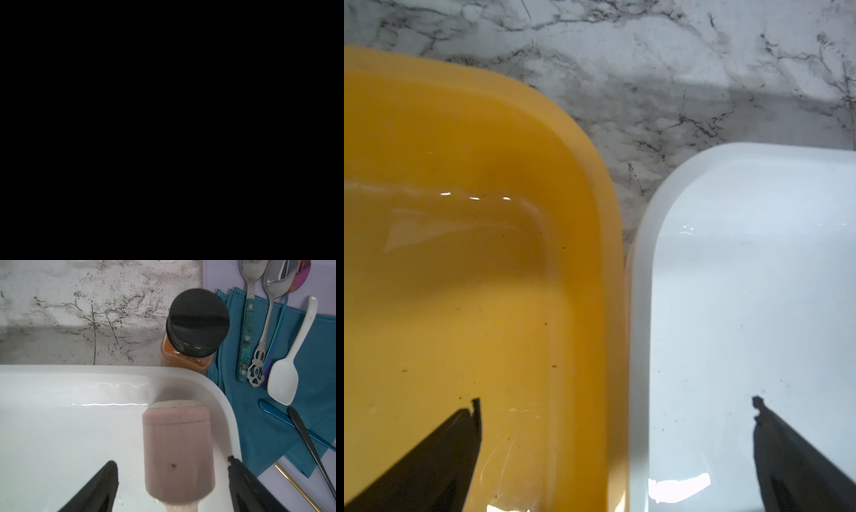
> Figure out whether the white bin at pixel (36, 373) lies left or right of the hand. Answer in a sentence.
To bring the tool in line with the white bin at pixel (36, 373), nudge it left.
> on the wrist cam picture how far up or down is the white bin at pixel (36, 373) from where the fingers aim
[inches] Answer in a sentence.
In the gripper frame, the vertical correction needed to align with the white bin at pixel (36, 373) is 1.8 inches up.
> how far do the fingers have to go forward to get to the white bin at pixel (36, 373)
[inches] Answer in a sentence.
The axial distance from the jaws to the white bin at pixel (36, 373) is 1.6 inches.
